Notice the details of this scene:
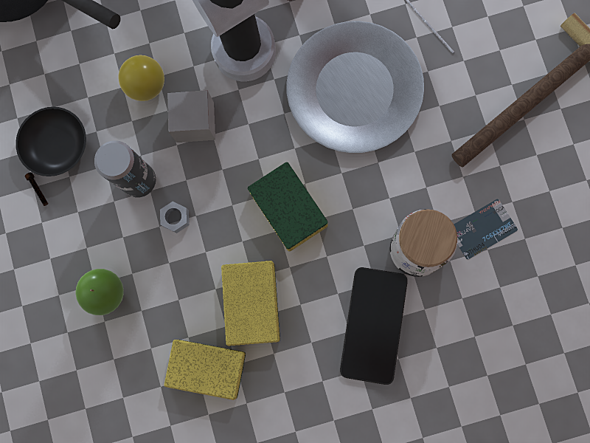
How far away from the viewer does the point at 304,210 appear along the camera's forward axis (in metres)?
1.057

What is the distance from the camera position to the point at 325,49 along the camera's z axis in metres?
1.120

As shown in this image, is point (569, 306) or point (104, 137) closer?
point (569, 306)

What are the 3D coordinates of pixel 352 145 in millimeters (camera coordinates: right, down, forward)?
(83, -110, 1091)

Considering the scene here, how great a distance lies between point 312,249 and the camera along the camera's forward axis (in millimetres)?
1085

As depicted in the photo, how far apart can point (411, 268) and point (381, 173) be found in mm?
176

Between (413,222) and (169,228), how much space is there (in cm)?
35.5

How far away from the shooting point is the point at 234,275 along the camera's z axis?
1.053m

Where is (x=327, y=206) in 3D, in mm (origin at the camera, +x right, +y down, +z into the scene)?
(48, -22, 1094)

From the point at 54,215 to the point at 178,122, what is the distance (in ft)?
0.780

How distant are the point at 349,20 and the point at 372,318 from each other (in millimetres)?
451

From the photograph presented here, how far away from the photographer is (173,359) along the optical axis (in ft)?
3.427

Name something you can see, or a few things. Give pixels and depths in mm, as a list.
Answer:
- bolt [36,187]: 1110 mm
- can [125,168]: 978 mm

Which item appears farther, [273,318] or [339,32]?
[339,32]

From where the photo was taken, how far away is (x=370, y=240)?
3.553 ft

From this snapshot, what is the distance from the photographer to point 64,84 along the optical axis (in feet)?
3.749

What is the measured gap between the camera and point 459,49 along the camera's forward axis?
3.677 feet
